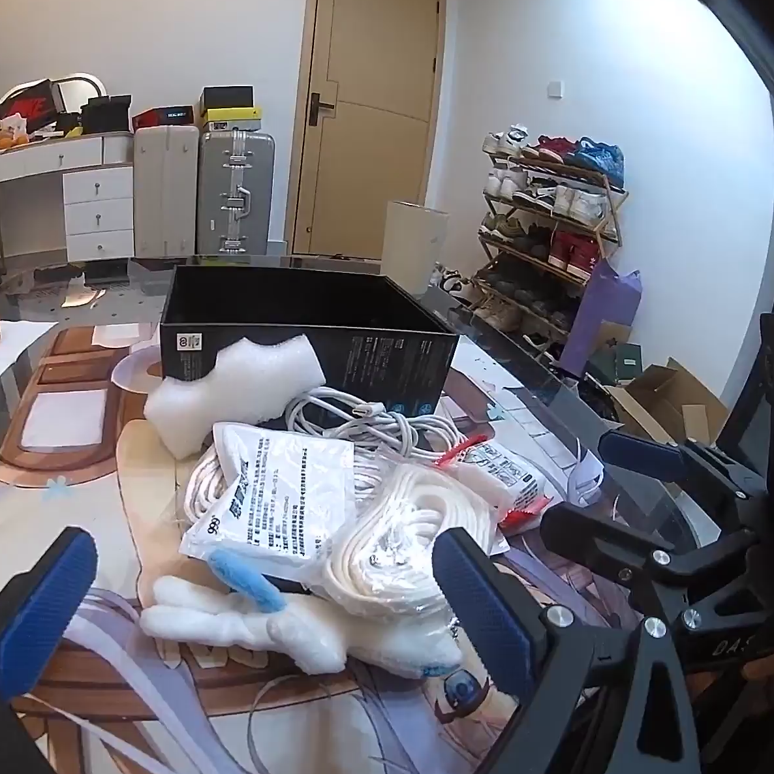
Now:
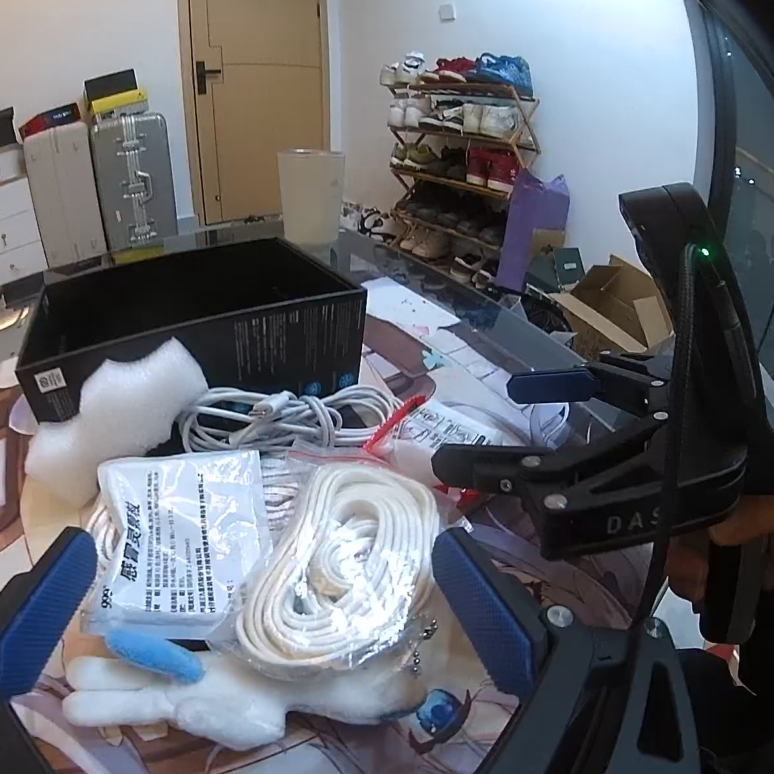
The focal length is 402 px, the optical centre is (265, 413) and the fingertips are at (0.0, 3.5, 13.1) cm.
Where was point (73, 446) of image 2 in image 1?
[197, 402]
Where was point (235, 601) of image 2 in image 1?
[322, 551]
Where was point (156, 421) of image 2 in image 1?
[275, 399]
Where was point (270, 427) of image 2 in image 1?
[361, 430]
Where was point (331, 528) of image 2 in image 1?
[408, 509]
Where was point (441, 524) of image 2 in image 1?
[491, 528]
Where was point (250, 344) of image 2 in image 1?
[360, 357]
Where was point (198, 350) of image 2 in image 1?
[320, 350]
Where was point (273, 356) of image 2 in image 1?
[375, 371]
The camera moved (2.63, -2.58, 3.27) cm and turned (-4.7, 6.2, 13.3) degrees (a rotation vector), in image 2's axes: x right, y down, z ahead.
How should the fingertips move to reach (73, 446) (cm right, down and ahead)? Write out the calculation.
In image 1: (197, 402)
Lens distortion: too large to triangulate
Estimated depth ≈ 16.0 cm
Right of the camera ≈ -8.4 cm
Down from the camera ≈ 1.4 cm
From the fingertips = (right, down, depth) - fingertips = (-8.4, 1.4, 16.0) - (0.0, 3.5, 13.1) = (-8.4, -2.1, 2.9) cm
Would the fingertips close on that exact spot? no
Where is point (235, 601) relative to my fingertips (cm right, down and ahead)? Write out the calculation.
In image 1: (322, 551)
Lens distortion: too large to triangulate
Estimated depth ≈ 12.6 cm
Right of the camera ≈ -1.0 cm
Down from the camera ≈ 6.4 cm
From the fingertips = (right, down, depth) - fingertips = (-1.0, 6.4, 12.6) - (0.0, 3.5, 13.1) = (-1.0, 2.9, -0.5) cm
Would the fingertips close on that exact spot? no
